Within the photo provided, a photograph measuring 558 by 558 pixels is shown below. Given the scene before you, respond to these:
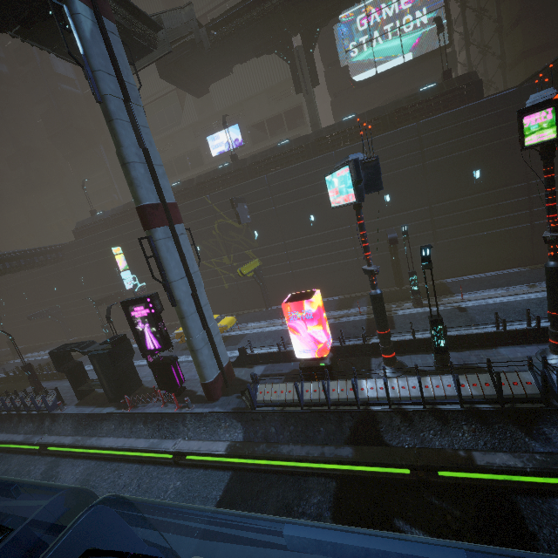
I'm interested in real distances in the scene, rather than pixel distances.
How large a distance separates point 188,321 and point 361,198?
9.53m

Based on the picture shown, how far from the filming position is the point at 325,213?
23.8 m

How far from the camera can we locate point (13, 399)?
64.0ft

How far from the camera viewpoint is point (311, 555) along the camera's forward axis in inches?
309

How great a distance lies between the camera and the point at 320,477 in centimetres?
1004

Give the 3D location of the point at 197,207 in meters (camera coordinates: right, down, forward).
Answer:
(-7.90, -6.97, 27.03)

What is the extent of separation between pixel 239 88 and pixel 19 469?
141 ft

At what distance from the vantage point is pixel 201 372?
46.1 ft

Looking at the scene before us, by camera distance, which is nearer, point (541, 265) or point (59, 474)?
point (59, 474)

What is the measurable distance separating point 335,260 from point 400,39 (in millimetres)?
22693

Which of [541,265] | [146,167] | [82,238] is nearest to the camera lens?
[146,167]

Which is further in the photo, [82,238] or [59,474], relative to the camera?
[82,238]

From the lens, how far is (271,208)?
24859mm

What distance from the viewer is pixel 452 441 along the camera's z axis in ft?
31.7

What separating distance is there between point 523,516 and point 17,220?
79772 mm

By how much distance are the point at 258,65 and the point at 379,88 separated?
1657cm

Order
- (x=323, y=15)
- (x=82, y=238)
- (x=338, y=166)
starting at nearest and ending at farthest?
(x=338, y=166), (x=323, y=15), (x=82, y=238)

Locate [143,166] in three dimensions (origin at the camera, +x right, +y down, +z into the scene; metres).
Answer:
(-6.05, -5.00, 12.45)

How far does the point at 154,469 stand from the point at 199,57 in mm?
30402

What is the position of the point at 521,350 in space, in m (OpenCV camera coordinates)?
(10.38, 3.08, 11.93)

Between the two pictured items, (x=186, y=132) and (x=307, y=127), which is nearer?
(x=307, y=127)

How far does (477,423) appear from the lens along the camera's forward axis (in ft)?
31.6

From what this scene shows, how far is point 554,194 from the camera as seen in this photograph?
951 centimetres
